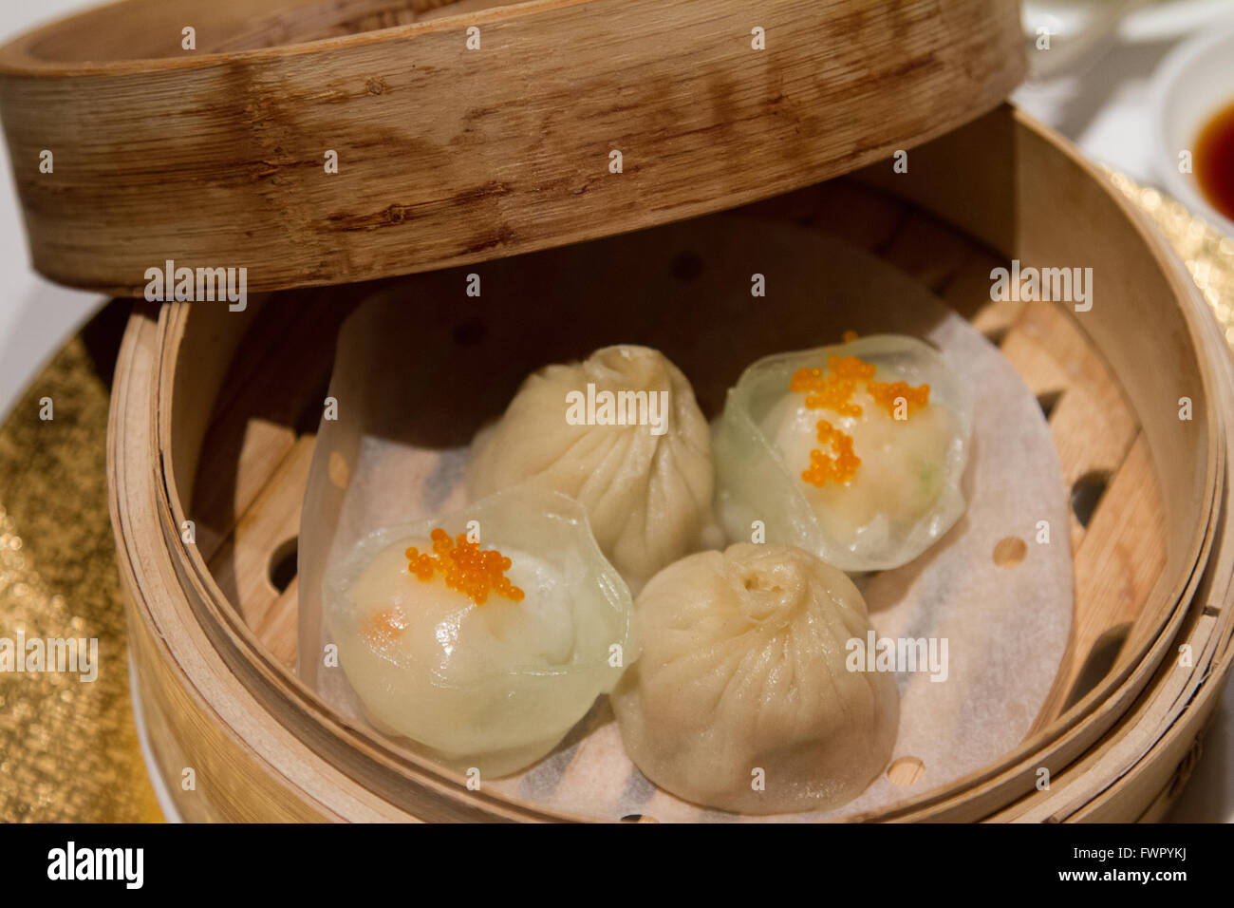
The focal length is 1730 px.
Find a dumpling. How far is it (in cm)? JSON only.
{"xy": [482, 629], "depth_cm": 30.3}
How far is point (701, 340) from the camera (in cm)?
37.3
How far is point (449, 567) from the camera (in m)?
0.306
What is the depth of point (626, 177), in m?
0.297
